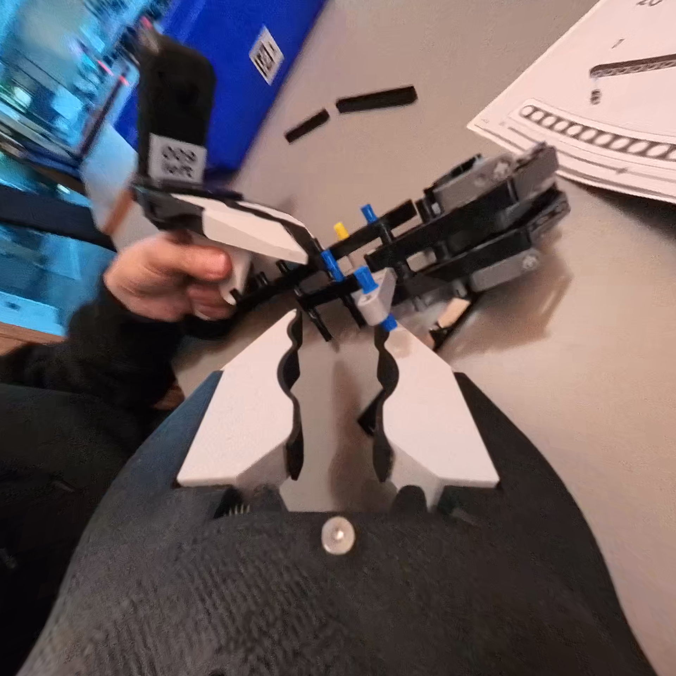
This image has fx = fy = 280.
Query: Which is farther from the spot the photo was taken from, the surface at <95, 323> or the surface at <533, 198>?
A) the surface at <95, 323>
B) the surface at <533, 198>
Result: A
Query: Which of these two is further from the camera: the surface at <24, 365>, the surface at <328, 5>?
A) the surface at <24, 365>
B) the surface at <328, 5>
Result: B
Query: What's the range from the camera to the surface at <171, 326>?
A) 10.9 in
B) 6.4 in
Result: A
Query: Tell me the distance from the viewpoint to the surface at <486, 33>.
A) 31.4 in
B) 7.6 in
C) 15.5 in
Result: B
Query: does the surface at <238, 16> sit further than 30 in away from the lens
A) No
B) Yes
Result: A
